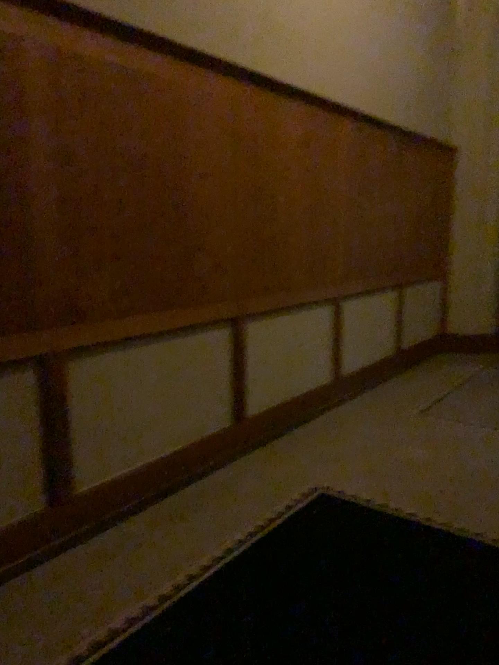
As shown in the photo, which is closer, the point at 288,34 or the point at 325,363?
the point at 288,34

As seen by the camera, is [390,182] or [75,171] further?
[390,182]

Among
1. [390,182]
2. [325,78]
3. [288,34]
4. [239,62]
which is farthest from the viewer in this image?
[390,182]

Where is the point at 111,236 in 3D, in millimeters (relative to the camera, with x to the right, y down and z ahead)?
(-598, -389, 2441)

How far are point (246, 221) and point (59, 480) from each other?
66.5 inches

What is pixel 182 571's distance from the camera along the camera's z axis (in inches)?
87.8

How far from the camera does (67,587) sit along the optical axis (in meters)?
2.14

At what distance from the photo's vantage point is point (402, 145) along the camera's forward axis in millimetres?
4746

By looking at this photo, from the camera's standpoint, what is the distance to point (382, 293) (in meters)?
4.71

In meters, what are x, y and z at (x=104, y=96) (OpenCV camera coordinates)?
(-0.60, -0.96, 2.33)

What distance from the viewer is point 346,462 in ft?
10.6

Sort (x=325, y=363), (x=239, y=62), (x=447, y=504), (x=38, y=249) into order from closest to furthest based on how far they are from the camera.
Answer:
(x=38, y=249) < (x=447, y=504) < (x=239, y=62) < (x=325, y=363)

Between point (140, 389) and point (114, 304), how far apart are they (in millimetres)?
462

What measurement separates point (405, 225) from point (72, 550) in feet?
12.4

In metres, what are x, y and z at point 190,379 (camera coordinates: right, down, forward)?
(-0.31, 0.29, 2.98)

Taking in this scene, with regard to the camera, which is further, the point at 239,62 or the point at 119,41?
the point at 239,62

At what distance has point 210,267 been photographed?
298 cm

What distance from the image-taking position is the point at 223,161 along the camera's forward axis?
2.97 meters

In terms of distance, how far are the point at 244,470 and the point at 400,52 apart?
3596 mm

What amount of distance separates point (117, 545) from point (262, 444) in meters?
1.30

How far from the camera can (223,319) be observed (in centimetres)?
313

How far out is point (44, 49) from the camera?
2094 millimetres

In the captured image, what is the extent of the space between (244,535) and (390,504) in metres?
0.77
